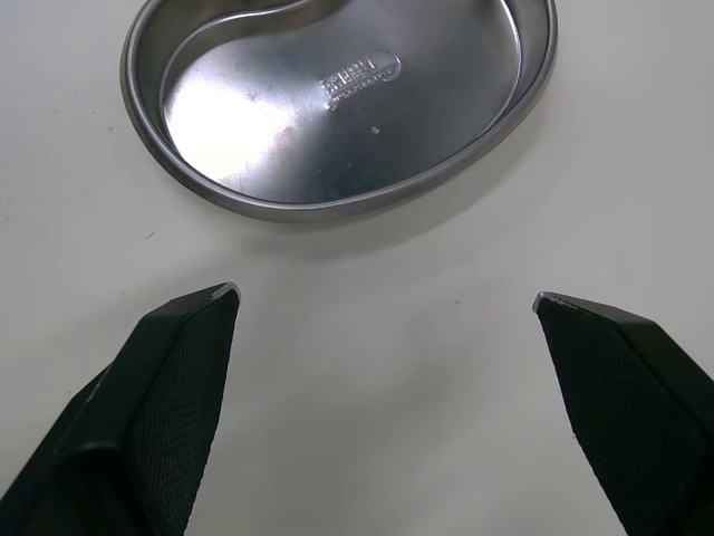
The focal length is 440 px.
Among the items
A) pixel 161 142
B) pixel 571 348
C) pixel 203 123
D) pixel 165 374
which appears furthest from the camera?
pixel 203 123

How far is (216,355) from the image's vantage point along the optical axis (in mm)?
86

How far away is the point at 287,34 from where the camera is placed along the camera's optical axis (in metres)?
0.183

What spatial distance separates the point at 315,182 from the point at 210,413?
0.109m

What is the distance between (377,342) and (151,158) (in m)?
0.113

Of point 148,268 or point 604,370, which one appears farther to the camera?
point 148,268

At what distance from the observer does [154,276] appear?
0.157m

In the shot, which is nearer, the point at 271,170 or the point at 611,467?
the point at 611,467

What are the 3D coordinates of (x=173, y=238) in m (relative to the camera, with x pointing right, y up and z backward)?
(-0.068, 0.013, -0.162)

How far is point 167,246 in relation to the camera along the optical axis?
16.1cm

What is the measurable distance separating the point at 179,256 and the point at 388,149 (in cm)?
9.3

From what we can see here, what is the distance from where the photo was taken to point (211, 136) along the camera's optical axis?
16.9 centimetres

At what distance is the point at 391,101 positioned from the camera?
184 mm

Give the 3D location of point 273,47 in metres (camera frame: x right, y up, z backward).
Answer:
(-0.034, 0.095, -0.182)

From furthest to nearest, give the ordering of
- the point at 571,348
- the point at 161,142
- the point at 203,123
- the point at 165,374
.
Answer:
the point at 203,123 > the point at 161,142 > the point at 571,348 > the point at 165,374

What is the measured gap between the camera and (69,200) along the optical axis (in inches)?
6.33

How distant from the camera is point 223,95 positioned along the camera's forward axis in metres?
0.174

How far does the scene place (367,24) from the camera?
7.46 inches

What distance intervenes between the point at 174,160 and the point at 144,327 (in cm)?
9.4

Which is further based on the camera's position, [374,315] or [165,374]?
[374,315]

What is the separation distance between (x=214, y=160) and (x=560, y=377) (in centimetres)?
14.0

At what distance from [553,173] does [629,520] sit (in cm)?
14.9

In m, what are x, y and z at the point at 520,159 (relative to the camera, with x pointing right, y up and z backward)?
(0.071, 0.049, -0.185)
